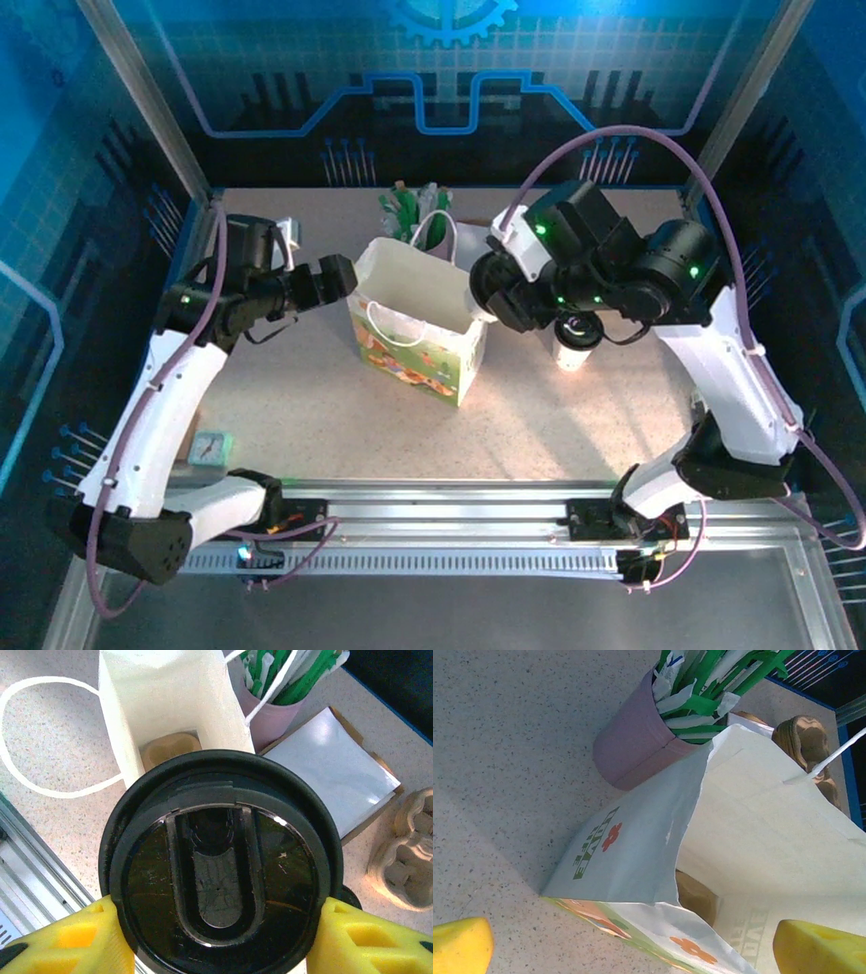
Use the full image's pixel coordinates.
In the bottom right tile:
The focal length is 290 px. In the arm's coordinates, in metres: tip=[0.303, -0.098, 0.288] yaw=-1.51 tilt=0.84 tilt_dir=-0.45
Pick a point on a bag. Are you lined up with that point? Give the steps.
Bag: pixel (635, 866)
Going straight down, the gripper lands at: (518, 906)
Error right in the picture ≈ 0.032 m
Error up in the picture ≈ 0.028 m
Picture right, in the arm's axes = (cos(yaw), sin(yaw)) = (cos(-1.51), sin(-1.51)) = (0.061, -0.998)
Picture up, in the arm's axes = (-sin(yaw), cos(yaw)) = (0.998, 0.061)
Move = error right × picture right + error up × picture up = 0.032 × (0.061, -0.998) + 0.028 × (0.998, 0.061) = (0.030, -0.030) m
Goal = tip + move = (0.303, -0.098) + (0.030, -0.030) = (0.333, -0.128) m
Distance to move = √(0.030² + (-0.030)²) = 0.042 m
Lined up (within 0.02 m)? 0.042 ≥ 0.02, so no
